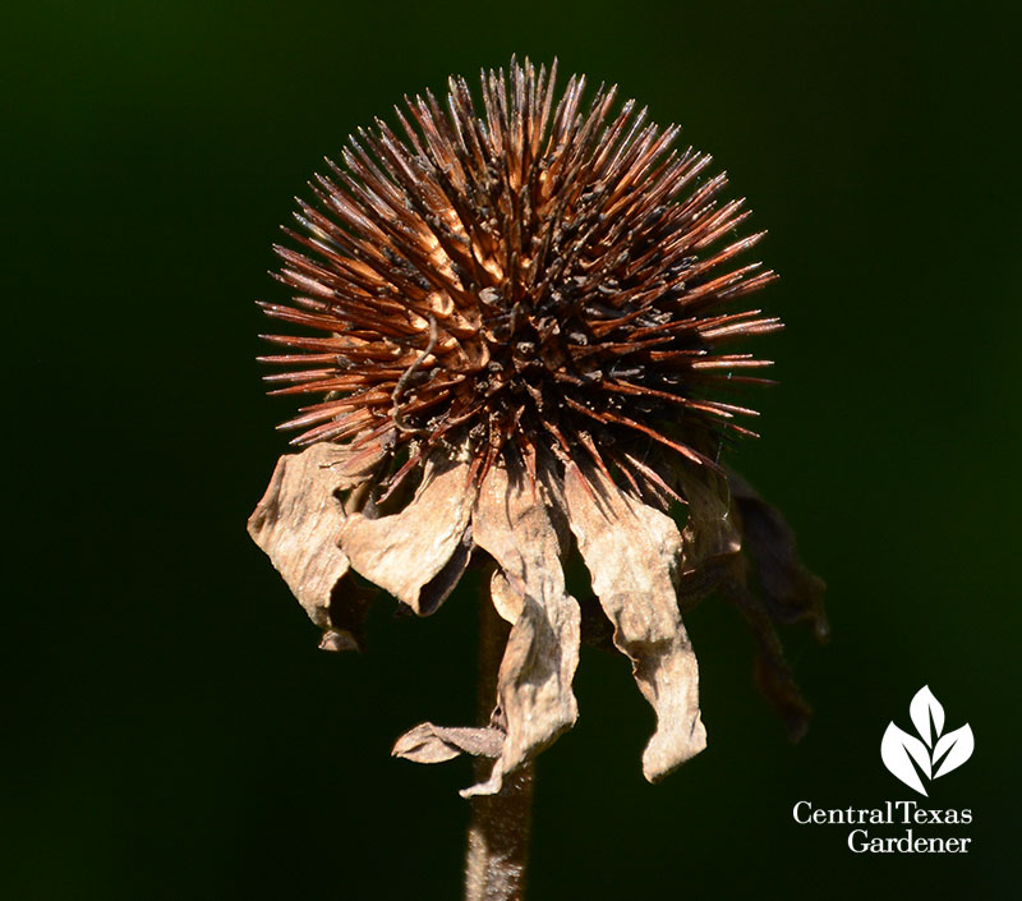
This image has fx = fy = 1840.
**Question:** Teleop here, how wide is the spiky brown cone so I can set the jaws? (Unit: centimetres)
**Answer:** 3.3 cm

